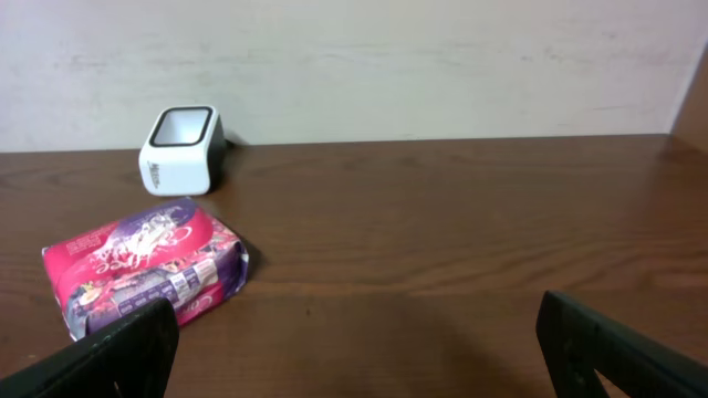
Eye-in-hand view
Along the direction of approach, how far does the small white barcode scanner lie ahead of the tips (cm)?
Answer:
35.5 centimetres
Identify whether the small white barcode scanner is left or right of the gripper in the image.
Answer:
left
If I wanted my jaws lined up with the pink box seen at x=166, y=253, how far would I slide sideways (cm)?
Answer:
14.9 centimetres to the left
What is the remaining forward travel for the fingers to reach the pink box (cm)?
Answer:
17.0 centimetres
